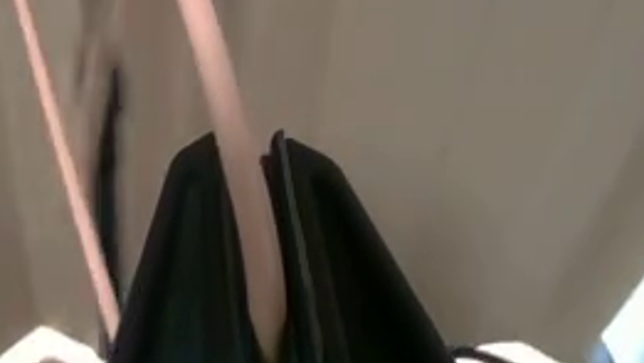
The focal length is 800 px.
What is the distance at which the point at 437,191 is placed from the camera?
117.1 centimetres

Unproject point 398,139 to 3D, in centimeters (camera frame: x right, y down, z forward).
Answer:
(9.4, -5.4, 108.2)

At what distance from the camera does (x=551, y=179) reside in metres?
1.190

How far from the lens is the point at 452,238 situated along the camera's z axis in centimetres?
122.2

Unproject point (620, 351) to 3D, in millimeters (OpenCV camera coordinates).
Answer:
(425, 249, 1236)

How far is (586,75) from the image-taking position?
1079 millimetres

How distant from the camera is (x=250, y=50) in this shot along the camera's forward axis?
0.892 m

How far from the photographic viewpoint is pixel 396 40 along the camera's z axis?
95.5 centimetres

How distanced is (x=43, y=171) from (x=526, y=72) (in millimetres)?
614

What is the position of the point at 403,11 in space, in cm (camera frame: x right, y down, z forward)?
(8.6, -19.0, 92.5)

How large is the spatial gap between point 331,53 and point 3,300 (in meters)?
0.580

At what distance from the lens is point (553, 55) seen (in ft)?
3.417

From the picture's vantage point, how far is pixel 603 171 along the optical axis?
115.0cm

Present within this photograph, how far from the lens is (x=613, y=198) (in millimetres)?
1144
